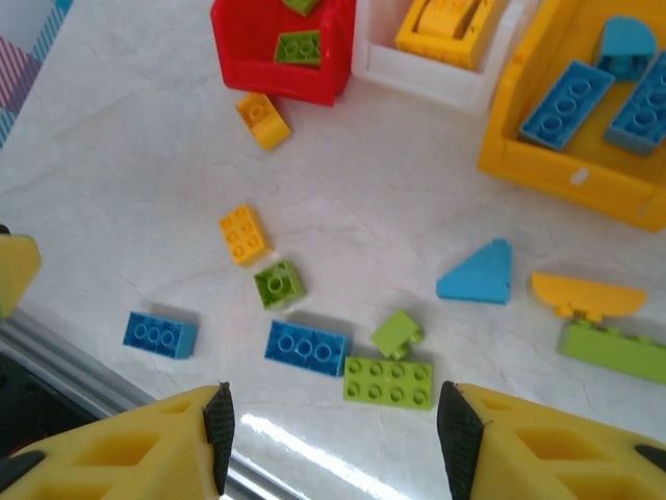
**Question:** Along whichever side is longest, how long is the green plate located at (388, 381)?
A. 2.9 centimeters B. 9.5 centimeters C. 4.3 centimeters D. 6.4 centimeters
**Answer:** D

**Question:** open gripper how much for the green plate located at (388, 381)?
A. 1.0 centimeters B. 3.2 centimeters C. 1.7 centimeters D. 0.5 centimeters
**Answer:** B

**Question:** So how far is the green plate located at (388, 381) from the blue slope located at (479, 276)?
A. 6.4 centimeters B. 9.8 centimeters
**Answer:** B

**Question:** Work out how far the green plate located at (388, 381) is from the camera's viewpoint.
A. 16.0 centimeters B. 8.7 centimeters C. 29.3 centimeters
**Answer:** C

